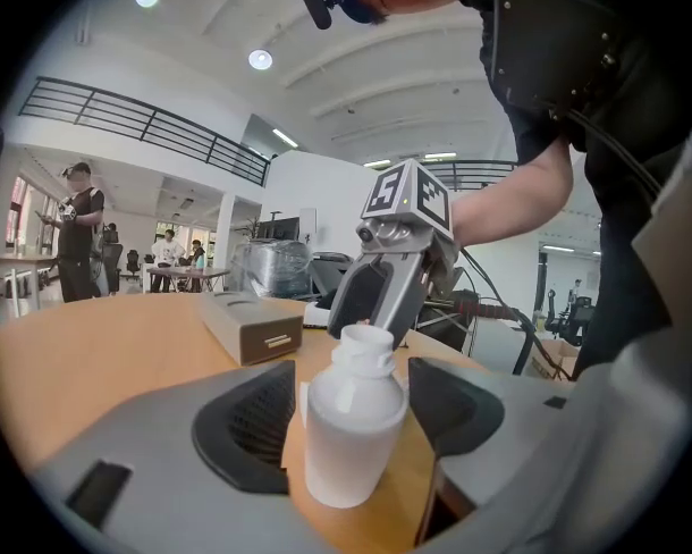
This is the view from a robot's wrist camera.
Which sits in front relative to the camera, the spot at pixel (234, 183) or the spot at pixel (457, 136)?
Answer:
The spot at pixel (234, 183)
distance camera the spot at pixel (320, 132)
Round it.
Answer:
Around 6.3 m
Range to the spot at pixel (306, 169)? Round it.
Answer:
Around 4.1 m
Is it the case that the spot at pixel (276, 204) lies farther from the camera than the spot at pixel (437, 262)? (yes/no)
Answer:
Yes
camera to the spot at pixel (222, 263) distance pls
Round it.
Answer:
Around 4.5 m
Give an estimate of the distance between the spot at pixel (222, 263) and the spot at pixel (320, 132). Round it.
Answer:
Around 7.0 m
